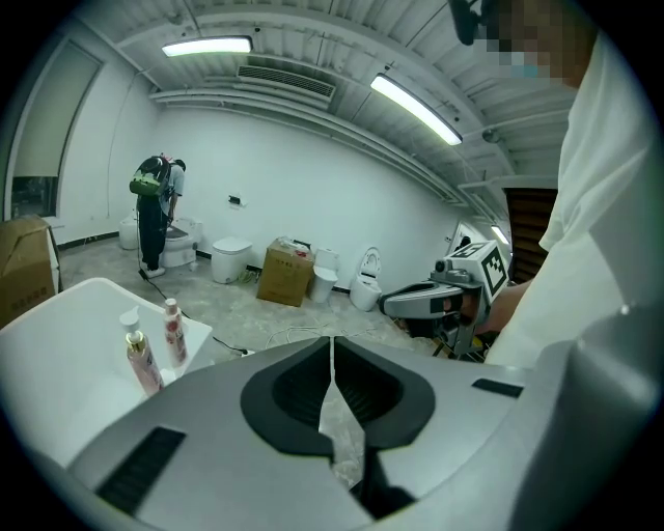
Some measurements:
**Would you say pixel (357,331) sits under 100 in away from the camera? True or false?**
True.

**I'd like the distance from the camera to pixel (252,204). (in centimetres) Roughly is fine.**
I'd estimate 213 cm.

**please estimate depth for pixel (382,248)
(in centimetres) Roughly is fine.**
282 cm from the camera.

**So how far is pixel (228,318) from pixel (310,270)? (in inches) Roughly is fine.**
approx 39 in

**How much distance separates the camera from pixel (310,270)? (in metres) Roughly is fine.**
Pixel (310,270) sits about 1.81 m away.

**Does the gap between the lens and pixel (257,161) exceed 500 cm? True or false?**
False.

